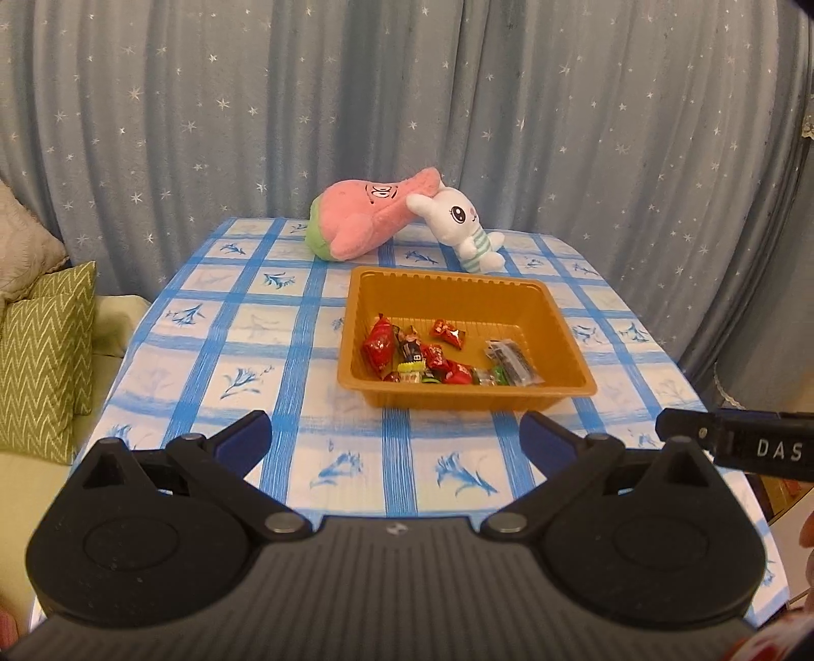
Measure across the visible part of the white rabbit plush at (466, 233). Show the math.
Real span: about 16.2 cm
Opposite edges: (432, 197), (500, 269)
Span in the image = sqrt((500 - 432)^2 + (269 - 197)^2) = 99 px
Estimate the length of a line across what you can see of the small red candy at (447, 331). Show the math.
Real span: about 4.4 cm
Opposite edges: (433, 325), (463, 339)
Span in the image = sqrt((463 - 433)^2 + (339 - 325)^2) = 33 px
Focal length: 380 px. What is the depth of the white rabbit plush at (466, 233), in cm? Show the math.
Depth = focal length * real span / span in the image = 380 * 16.2 / 99 = 62.2 cm
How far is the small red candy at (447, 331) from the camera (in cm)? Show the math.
Depth = focal length * real span / span in the image = 380 * 4.4 / 33 = 50.7 cm
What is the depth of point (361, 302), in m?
0.464
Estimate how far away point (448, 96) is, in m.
0.667
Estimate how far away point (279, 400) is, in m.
0.394
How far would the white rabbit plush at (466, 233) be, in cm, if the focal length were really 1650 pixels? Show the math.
Depth = focal length * real span / span in the image = 1650 * 16.2 / 99 = 270.0 cm
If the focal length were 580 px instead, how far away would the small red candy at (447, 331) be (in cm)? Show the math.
Depth = focal length * real span / span in the image = 580 * 4.4 / 33 = 77.3 cm
